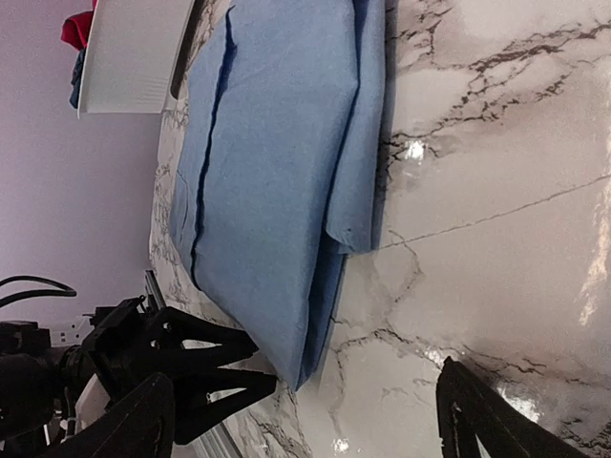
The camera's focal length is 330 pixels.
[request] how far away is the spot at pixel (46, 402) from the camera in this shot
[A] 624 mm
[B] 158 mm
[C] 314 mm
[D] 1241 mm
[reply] B
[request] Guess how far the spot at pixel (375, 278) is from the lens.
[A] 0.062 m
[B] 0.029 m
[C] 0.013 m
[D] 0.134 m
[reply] D
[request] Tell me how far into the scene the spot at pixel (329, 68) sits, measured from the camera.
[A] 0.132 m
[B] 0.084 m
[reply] A
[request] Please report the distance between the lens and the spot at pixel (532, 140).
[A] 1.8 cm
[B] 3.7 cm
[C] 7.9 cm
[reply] C
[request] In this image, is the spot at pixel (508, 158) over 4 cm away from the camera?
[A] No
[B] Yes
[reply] B
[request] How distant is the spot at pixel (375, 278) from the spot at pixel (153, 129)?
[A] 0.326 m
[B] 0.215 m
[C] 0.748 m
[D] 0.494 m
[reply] C
